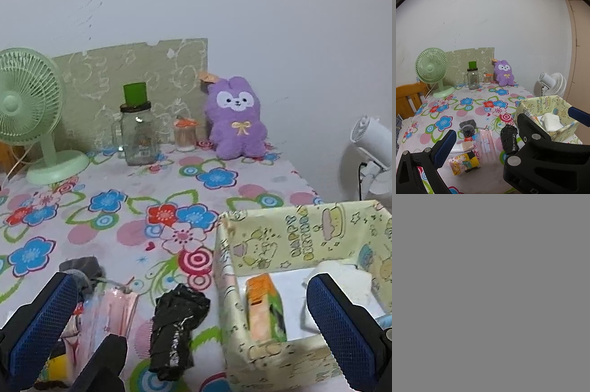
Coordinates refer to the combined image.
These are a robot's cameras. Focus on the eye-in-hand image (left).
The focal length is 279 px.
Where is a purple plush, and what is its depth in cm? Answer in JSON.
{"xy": [237, 120], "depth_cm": 62.6}
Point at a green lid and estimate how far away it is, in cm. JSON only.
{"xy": [134, 94], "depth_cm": 57.7}
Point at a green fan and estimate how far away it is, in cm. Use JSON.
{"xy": [22, 113], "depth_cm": 47.4}
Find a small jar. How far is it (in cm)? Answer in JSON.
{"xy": [185, 133], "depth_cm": 68.0}
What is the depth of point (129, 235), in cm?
41.9
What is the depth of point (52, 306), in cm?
8.6
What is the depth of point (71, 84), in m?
0.667
